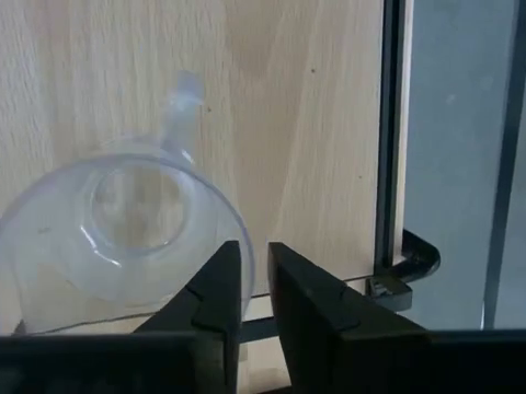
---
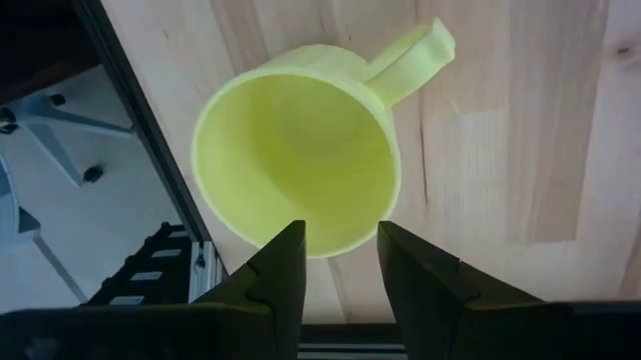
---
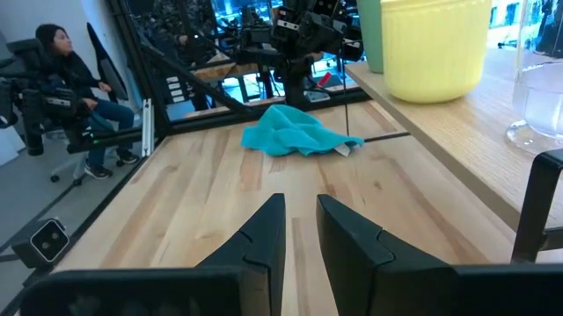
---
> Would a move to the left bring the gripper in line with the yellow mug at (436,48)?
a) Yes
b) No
b
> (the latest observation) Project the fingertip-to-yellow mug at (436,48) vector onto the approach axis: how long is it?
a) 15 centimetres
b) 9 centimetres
a
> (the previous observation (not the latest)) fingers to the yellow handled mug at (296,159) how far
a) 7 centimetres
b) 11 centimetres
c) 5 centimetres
b
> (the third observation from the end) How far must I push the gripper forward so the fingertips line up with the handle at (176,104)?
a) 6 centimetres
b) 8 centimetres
b
